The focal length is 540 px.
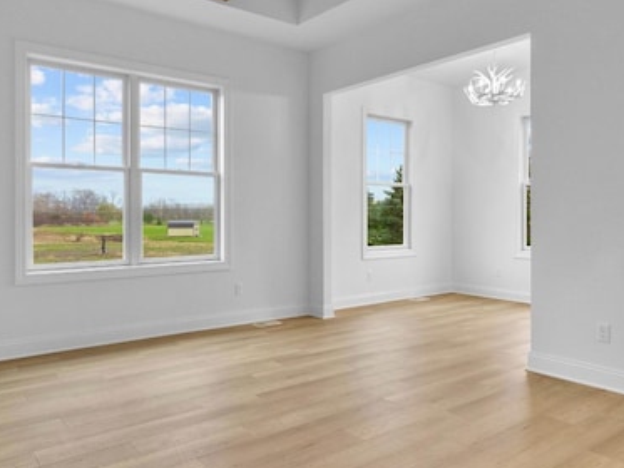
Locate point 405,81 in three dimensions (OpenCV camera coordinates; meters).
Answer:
(1.21, -1.99, 6.82)

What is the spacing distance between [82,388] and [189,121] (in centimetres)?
263

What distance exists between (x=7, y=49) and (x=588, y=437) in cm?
451

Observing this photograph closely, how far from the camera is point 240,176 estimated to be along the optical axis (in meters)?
5.27

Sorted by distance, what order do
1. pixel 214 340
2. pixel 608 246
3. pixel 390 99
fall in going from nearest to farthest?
pixel 608 246 < pixel 214 340 < pixel 390 99

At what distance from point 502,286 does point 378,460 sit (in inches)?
195

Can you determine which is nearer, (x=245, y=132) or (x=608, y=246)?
(x=608, y=246)

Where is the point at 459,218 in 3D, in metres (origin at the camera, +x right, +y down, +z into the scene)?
(2.03, -0.23, 7.42)

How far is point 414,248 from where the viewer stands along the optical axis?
23.1ft

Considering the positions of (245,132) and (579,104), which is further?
(245,132)

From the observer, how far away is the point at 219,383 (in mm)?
3506

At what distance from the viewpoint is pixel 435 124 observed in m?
7.23

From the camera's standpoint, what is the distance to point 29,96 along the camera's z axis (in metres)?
4.10

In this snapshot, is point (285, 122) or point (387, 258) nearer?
point (285, 122)

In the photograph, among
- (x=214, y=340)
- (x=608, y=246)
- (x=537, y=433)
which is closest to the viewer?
(x=537, y=433)

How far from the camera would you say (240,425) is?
284 cm

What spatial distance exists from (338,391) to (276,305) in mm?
2345

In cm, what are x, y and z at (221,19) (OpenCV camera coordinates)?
(-82, -196, 473)

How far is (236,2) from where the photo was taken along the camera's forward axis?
4.46 metres

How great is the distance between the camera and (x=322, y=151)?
221 inches

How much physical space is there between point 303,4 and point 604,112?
274cm

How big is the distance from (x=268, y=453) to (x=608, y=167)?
2.62 m

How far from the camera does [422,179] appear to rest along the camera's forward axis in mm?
7139
